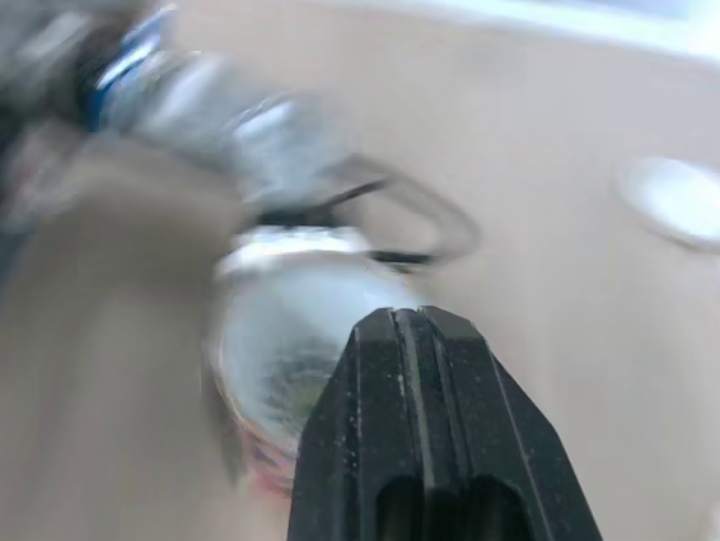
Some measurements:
Pixel (639,186) is at a depth of 18.2 inches.
Pixel (494,474) is at a depth of 2.2 inches.
Pixel (608,203) is at a depth of 17.7 inches.
Pixel (368,418) is at a depth of 2.4 inches.
Pixel (695,261) is at a depth of 16.5 inches.
